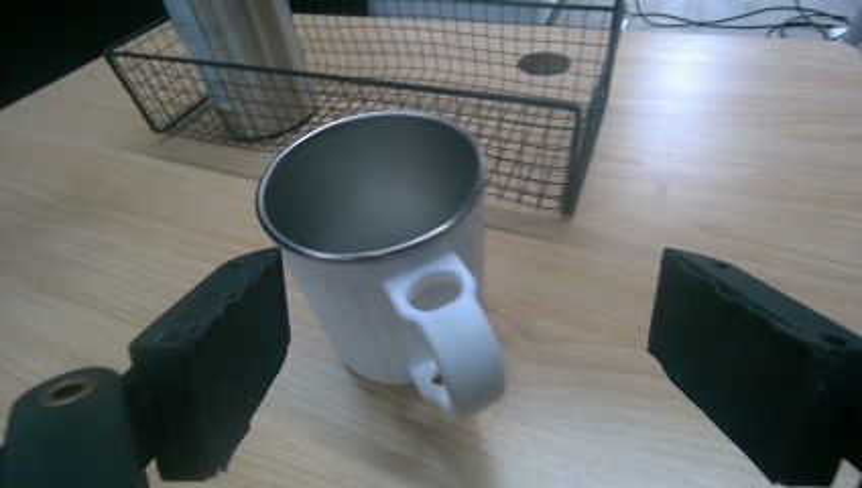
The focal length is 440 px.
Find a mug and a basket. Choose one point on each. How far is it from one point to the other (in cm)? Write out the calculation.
Mug: pixel (375, 253), depth ≈ 13.9 cm
Basket: pixel (499, 66), depth ≈ 42.6 cm
Offset across the image ≈ 19.4 cm
Depth offset = 42.6 - 13.9 = 28.7 cm
Straight-line distance = sqrt(offset across the image^2 + depth offset^2) = sqrt(19.4^2 + 28.7^2) = 34.6 cm
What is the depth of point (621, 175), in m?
0.300
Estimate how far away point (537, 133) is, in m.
0.344
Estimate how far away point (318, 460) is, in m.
0.196
